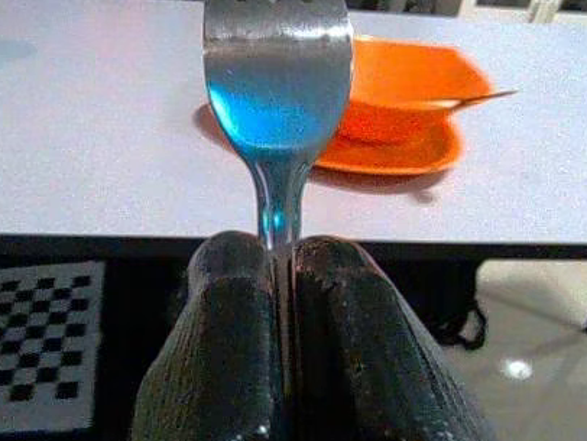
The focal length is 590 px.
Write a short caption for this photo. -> Gripper holding up a metal utensil
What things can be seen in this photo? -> A metal fork, two dark gripper fingers, orange dishes on a white table, and a black-and-white checkered board are in view.
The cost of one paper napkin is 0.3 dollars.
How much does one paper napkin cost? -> 0.3 dollars
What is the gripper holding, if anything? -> It is holding a shiny metal fork between its two dark fingers.
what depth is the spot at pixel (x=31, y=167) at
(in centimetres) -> 39
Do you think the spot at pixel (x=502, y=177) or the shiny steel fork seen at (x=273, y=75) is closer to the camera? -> shiny steel fork seen at (x=273, y=75)
